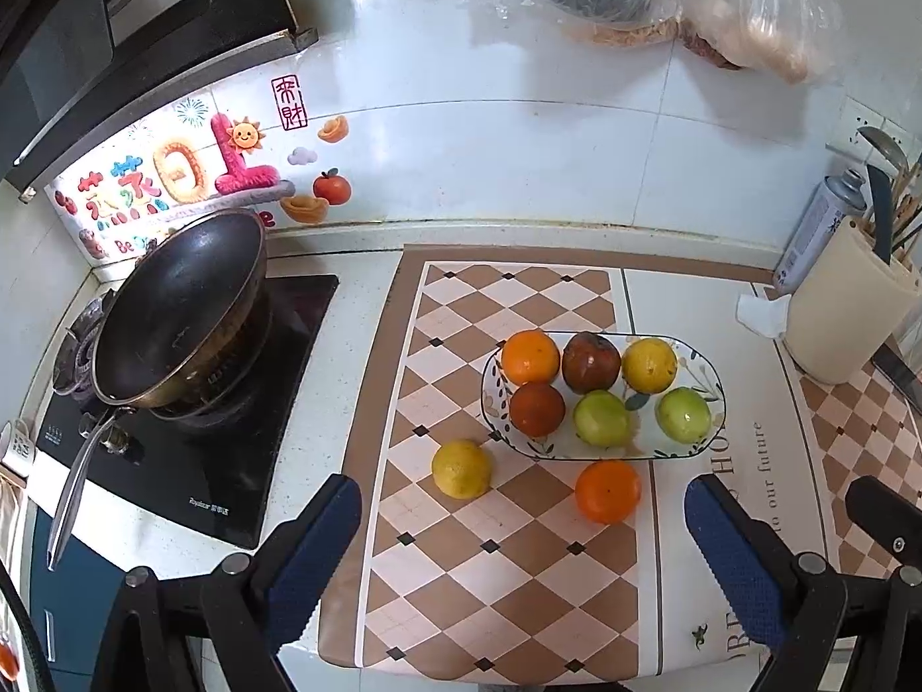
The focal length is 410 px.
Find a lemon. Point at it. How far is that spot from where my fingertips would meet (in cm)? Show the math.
Where the fingertips would meet: at (520, 464), depth ≈ 13.1 cm
Lemon: at (460, 466), depth ≈ 35.7 cm
Ahead = object depth - fingertip depth = 35.7 - 13.1 = 22.6 cm
Right of the fingertips ≈ -5.4 cm
Down from the fingertips ≈ 6.3 cm
Straight-line distance = sqrt(ahead^2 + right^2 + down^2) = sqrt(22.6^2 + (-5.4)^2 + 6.3^2) = 24.1 cm
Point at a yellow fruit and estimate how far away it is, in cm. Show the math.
Location: (648, 362)
Edges: (649, 337), (649, 394)
Apparent size = 394 - 337 = 57 px
Physical size ≈ 6.0 cm
Depth = focal length * physical size / apparent size = 410 * 6.0 / 57 = 43.2 cm
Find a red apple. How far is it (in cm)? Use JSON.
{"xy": [332, 185], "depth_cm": 51.0}
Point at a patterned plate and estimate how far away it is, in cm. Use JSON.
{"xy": [648, 443], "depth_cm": 41.6}
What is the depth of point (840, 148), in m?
0.395
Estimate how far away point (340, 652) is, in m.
0.289
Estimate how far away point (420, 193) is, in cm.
53.3
